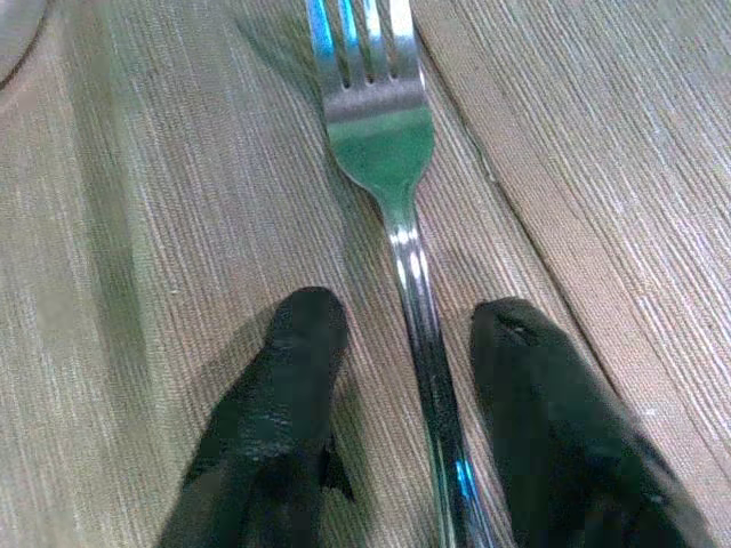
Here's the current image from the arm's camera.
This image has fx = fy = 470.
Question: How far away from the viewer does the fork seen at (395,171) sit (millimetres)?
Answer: Around 102 mm

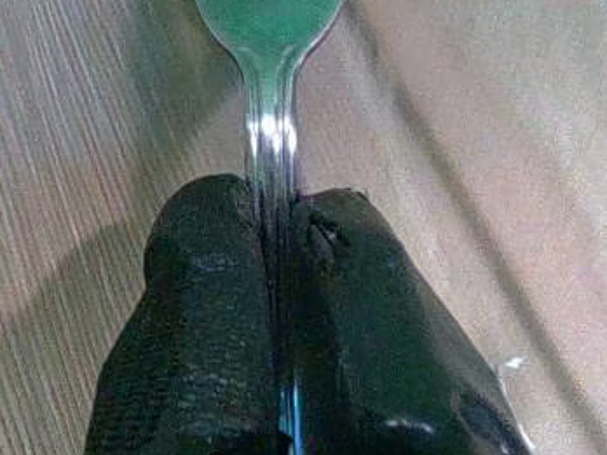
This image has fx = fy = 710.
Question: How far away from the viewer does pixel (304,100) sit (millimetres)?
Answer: Around 126 mm

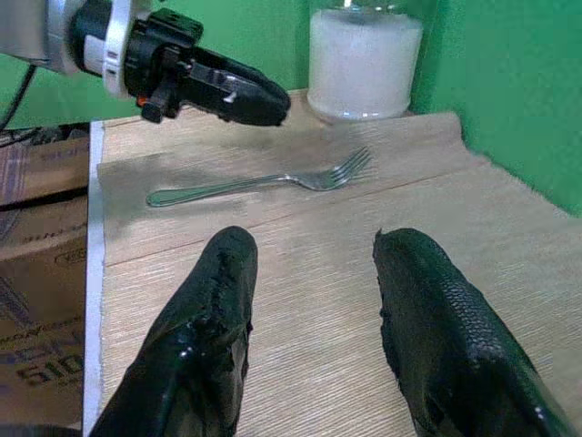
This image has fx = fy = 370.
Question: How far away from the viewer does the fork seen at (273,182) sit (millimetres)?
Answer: Around 313 mm

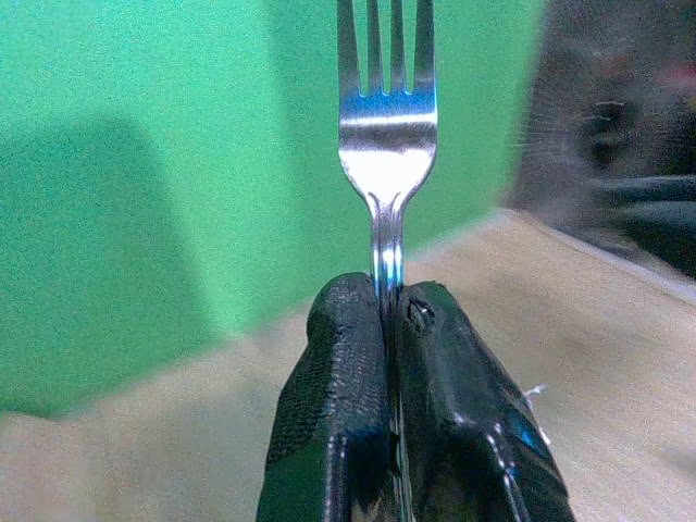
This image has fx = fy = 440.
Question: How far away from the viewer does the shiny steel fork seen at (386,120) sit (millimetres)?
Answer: Around 113 mm

